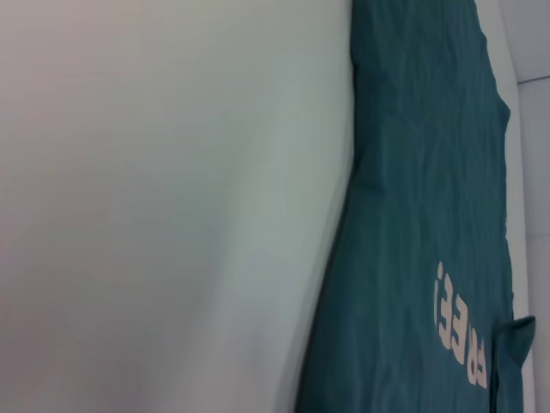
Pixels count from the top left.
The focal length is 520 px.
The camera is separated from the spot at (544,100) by 1.112 m.
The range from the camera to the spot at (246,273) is 0.181 m.
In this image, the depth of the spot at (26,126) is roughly 0.113 m.
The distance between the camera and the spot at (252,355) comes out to 0.179 m.
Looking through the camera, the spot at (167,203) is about 0.149 m away.
